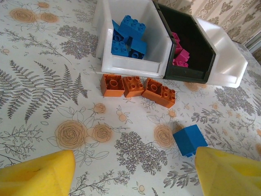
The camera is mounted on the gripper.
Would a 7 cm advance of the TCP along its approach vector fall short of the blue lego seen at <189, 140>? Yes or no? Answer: yes
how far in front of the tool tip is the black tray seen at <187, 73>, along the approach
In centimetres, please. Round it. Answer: 25 cm
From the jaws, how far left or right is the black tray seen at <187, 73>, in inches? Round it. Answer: right: 4 in
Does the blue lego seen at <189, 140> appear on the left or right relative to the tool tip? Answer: right
